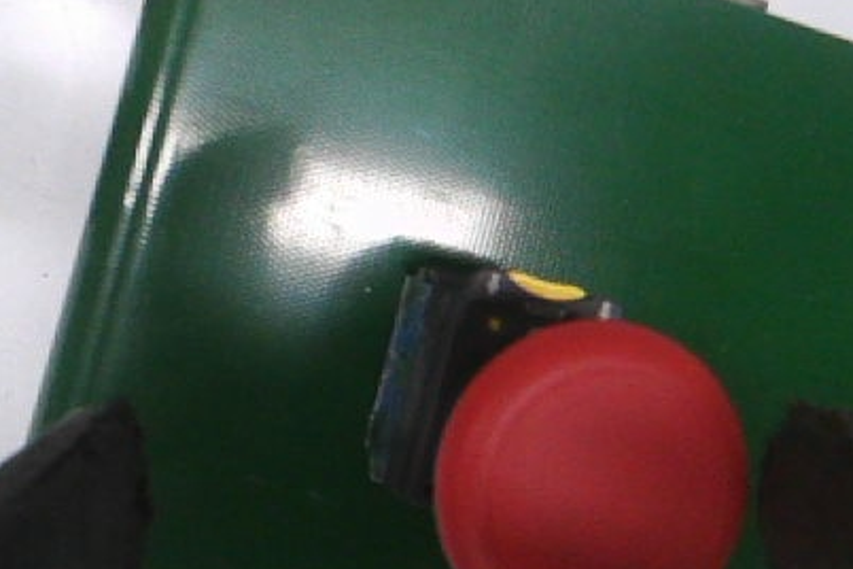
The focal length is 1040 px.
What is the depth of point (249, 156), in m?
0.183
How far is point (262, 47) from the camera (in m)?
0.182
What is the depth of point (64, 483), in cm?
9.7
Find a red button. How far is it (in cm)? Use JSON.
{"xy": [593, 453], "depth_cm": 12.6}
